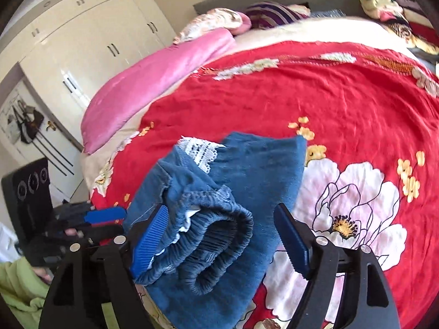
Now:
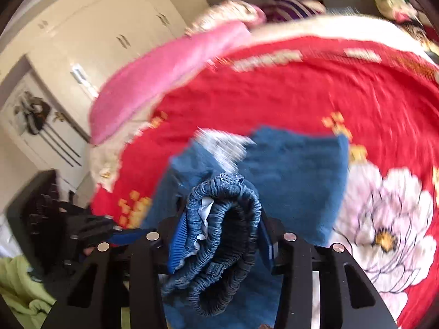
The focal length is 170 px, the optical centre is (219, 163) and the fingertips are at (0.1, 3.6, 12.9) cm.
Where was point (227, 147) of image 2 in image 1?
[204, 152]
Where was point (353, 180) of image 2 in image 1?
[309, 175]
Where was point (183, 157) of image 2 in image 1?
[167, 160]
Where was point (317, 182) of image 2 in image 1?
[275, 177]
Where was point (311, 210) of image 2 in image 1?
[269, 200]
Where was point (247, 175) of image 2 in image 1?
[219, 174]
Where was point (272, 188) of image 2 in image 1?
[238, 184]
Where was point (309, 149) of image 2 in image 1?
[271, 150]
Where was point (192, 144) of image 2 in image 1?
[175, 150]
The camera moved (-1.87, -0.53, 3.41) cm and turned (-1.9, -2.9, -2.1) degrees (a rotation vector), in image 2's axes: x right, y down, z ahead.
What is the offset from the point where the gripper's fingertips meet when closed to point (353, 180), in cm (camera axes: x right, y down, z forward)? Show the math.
Same point in image 1: (309, 175)
Lens distortion: too large to triangulate
Estimated depth ≈ 11.9 cm
Right of the camera ≈ 12.2 cm
Down from the camera ≈ 1.6 cm
Offset = (right, down, depth) - fingertips = (12.2, 1.6, 11.9) - (0.1, 3.6, 12.9) = (12.1, -2.0, -1.0) cm
Would closing now pinch that exact spot? no
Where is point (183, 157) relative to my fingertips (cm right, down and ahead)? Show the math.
Same point in image 1: (167, 160)
Lens distortion: small
With the camera's turn undone = (167, 160) rotated by (1.9, 2.9, 2.1) degrees = (176, 153)
Disparity in x = 176 - 183 = -7 px, too small to triangulate
Estimated depth ≈ 18.8 cm
Right of the camera = (x - centre x) × depth / focal length = (183 - 219) × 18.8 / 170 = -4.0 cm
Down from the camera = (y - centre y) × depth / focal length = (157 - 163) × 18.8 / 170 = -0.7 cm
Offset = (right, down, depth) - fingertips = (-4.0, -0.7, 18.8) - (0.1, 3.6, 12.9) = (-4.1, -4.3, 5.9) cm
Would closing now pinch that exact spot? no
